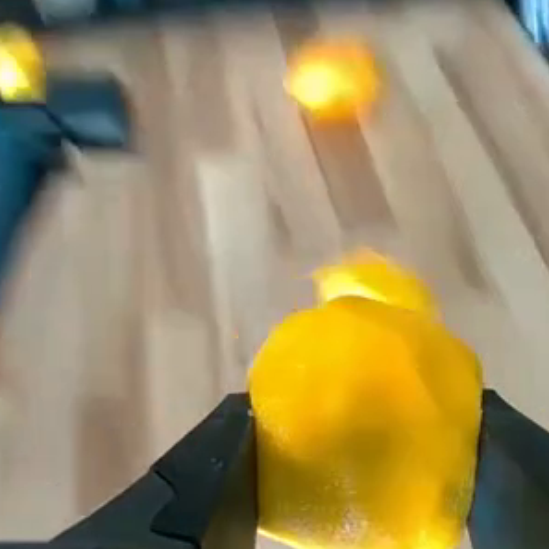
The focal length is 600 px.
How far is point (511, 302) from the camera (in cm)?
38.3
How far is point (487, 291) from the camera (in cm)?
38.8
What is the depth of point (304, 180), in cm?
44.8
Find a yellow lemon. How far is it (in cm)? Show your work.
Position in the image: (365, 378)
Opposite edges: (257, 425), (480, 406)
Size in pixels = sqrt((480 - 257)^2 + (425 - 406)^2) = 224 px
Real size ≈ 3.7 cm
Distance = focal length * real size / size in pixels = 600 * 3.7 / 224 = 9.9 cm
